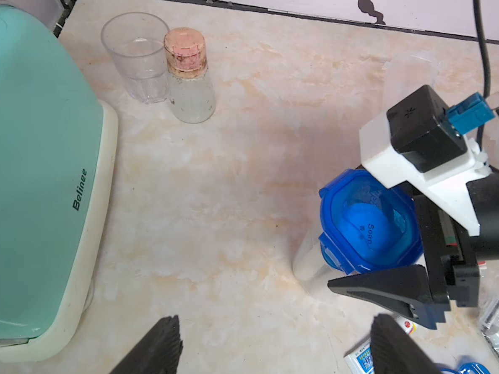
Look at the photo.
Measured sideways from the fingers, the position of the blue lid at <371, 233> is 7.7 centimeters to the right.
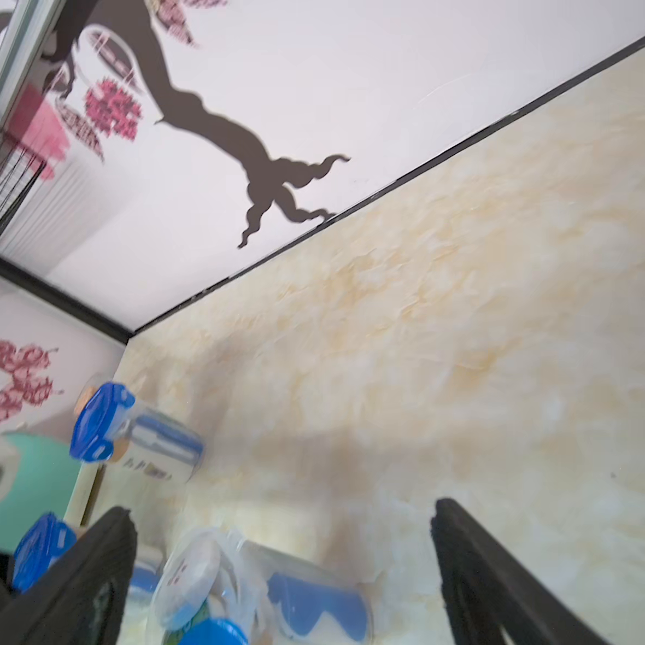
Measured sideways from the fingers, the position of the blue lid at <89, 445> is 21.4 centimeters to the left.
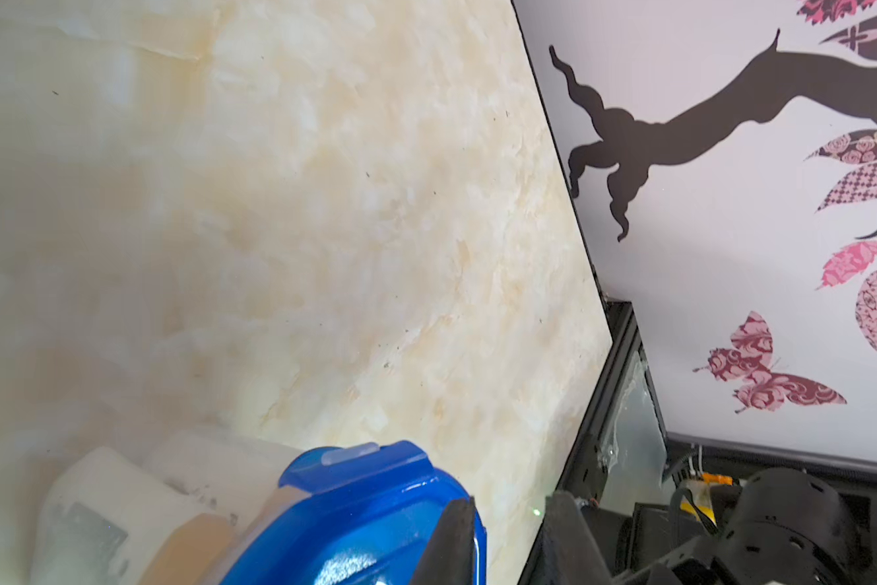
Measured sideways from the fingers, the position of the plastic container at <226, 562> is 5.7 centimeters to the left.
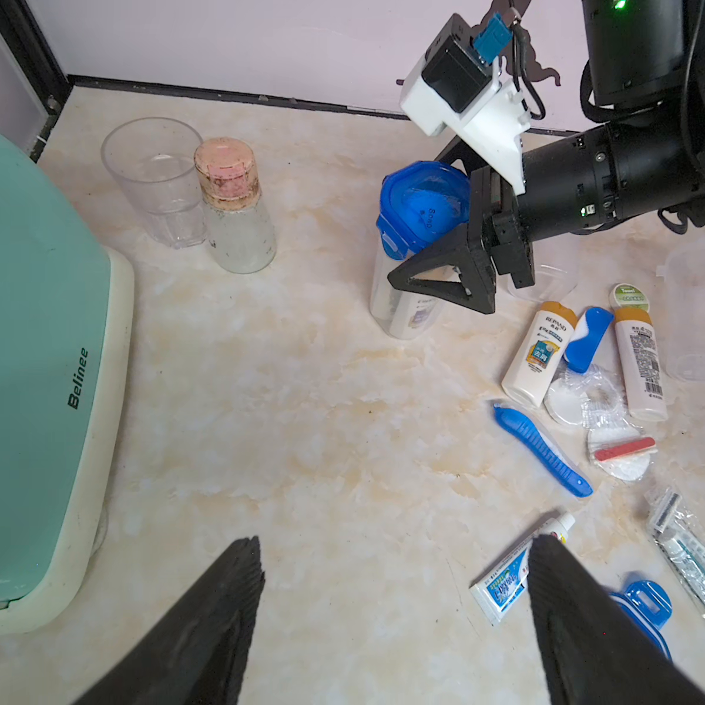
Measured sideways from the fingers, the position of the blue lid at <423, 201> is 2.5 centimeters to the right.
